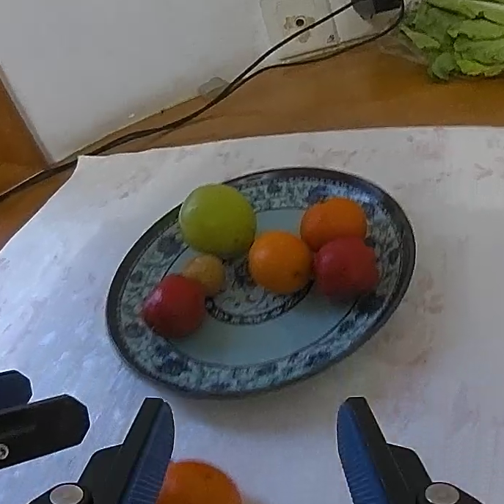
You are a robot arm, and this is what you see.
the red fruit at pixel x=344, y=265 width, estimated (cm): 3.0
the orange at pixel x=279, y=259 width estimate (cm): 3.2
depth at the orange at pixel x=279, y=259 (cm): 22.4
